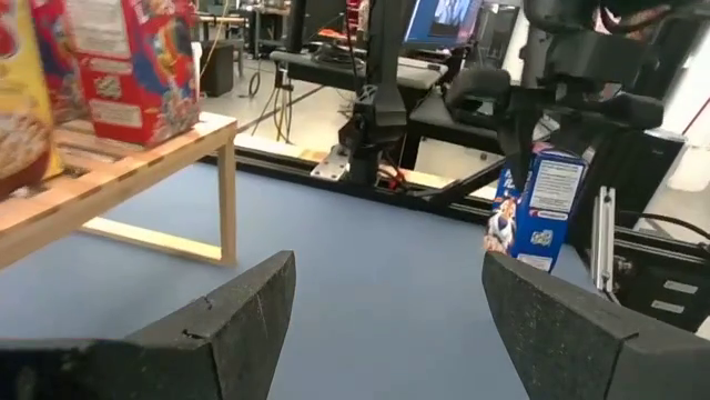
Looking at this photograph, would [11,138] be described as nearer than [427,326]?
Yes

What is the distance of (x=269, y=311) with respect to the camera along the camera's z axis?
82 mm

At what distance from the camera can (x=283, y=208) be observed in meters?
0.54

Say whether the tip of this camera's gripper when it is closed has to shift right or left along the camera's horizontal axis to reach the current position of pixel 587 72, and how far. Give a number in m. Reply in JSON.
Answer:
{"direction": "right", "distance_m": 0.167}

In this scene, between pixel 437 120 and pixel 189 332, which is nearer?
pixel 189 332

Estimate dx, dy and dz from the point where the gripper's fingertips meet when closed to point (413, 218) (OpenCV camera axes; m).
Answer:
(0.078, 0.005, 0.469)

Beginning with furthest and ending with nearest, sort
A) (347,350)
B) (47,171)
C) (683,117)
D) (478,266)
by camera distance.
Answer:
(683,117)
(478,266)
(347,350)
(47,171)

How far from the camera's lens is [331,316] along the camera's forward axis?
0.37 m

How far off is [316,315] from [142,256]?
8.46 inches

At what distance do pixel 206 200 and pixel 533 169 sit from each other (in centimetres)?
43.7

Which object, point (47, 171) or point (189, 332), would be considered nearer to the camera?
point (189, 332)

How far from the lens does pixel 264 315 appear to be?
80 mm

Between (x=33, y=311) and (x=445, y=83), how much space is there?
1.24 meters

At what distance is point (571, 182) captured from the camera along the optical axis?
31.1 cm

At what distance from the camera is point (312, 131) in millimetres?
3059

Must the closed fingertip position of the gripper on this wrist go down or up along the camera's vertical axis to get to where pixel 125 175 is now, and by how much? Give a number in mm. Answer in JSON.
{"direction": "up", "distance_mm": 37}

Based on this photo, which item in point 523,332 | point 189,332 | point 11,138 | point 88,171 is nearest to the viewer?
point 189,332

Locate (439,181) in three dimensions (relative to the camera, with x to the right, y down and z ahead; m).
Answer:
(0.159, -0.042, 0.701)

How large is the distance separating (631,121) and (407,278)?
0.915 ft

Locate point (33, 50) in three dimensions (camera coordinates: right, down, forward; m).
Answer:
(-0.160, -0.075, 0.176)

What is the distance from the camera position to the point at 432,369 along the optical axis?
0.33 metres

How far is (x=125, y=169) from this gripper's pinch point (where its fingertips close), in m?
0.20

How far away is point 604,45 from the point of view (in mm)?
265

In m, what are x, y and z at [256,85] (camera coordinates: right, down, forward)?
(-1.306, -1.518, 4.612)

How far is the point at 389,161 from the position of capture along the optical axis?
0.66 metres

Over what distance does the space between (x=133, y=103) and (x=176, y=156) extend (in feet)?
0.15

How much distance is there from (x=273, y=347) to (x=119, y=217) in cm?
47.7
